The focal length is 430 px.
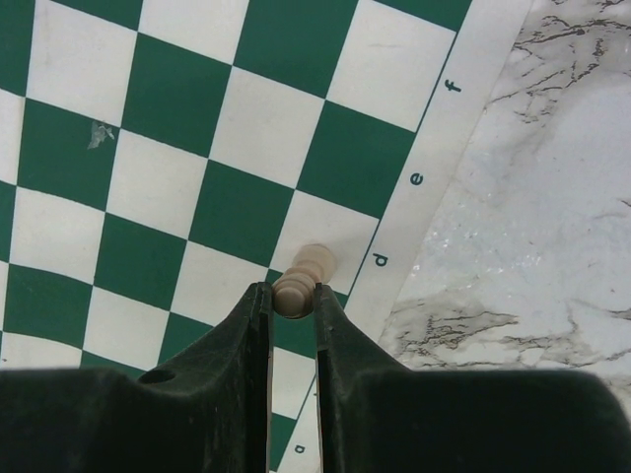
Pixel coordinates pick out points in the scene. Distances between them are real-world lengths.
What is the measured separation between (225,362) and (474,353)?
151 millimetres

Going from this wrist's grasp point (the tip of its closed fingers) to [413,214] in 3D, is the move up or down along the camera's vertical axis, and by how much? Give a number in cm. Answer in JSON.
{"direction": "up", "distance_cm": 2.9}

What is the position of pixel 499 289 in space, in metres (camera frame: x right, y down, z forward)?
(0.080, 0.023, 0.186)

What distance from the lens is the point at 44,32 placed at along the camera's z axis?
158mm

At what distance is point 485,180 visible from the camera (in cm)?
17.0

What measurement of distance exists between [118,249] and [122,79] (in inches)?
2.82

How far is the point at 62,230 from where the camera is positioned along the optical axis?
18.5 cm

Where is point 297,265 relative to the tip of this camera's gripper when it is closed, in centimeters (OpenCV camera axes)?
(0.0, -0.8, 1.8)

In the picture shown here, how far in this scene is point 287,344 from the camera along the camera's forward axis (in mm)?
199

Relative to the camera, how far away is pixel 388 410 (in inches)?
1.27

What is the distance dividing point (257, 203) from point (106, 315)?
9.2cm

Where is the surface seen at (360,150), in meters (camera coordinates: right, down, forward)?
(0.017, -0.034, 0.168)

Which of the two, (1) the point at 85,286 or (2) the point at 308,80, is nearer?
(2) the point at 308,80

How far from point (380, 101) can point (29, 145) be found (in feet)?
0.469

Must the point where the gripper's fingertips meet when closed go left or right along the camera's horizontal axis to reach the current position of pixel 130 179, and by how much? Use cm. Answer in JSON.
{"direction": "left", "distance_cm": 6.9}

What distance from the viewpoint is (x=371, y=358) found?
8.3cm

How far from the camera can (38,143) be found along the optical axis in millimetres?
172

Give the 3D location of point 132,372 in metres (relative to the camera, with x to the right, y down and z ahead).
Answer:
(-0.090, 0.067, 0.208)

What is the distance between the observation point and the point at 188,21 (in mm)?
155

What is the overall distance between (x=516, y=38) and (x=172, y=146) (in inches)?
5.31

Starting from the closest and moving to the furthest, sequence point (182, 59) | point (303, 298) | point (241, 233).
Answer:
point (303, 298), point (182, 59), point (241, 233)

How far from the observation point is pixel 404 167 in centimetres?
16.9

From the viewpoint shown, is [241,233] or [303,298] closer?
[303,298]

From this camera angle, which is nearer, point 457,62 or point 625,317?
point 457,62

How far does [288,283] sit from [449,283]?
0.266 ft

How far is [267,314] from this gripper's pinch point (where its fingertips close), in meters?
0.036

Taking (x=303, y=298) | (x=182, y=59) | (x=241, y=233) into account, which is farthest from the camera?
(x=241, y=233)
